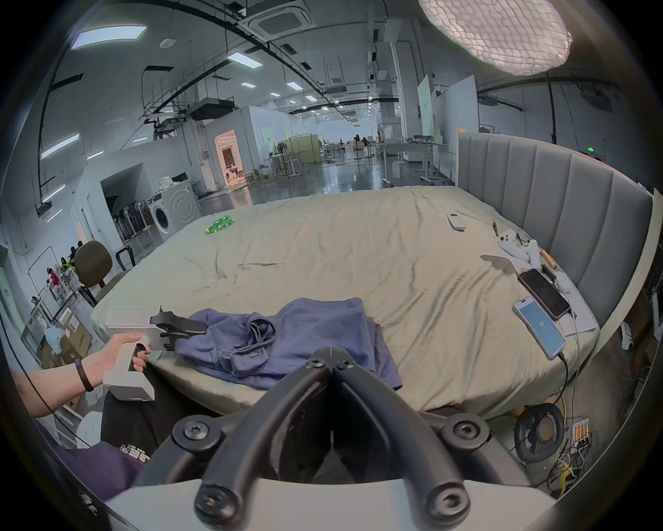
Which is closer to where the photo was taken from, the spot at <426, 279> or the spot at <500, 216>?
The spot at <426, 279>, by the look of it.

How far is the spot at <287, 233> away from the spot at <426, 279>, in centimeters?
Looks like 52.0 centimeters.

hey which is further back, the spot at <205, 114> or the spot at <274, 205>
I think the spot at <205, 114>.

Estimate depth: the spot at <287, 233>. Use centimeters.
I'd estimate 72.7 centimeters.

checking depth order, the spot at <291, 226> or the spot at <259, 208> nearer the camera?
The spot at <291, 226>, by the look of it.

How far does the spot at <274, 205> sit from the spot at <259, 208>, in centimeters?
Estimated: 10.6 centimeters.

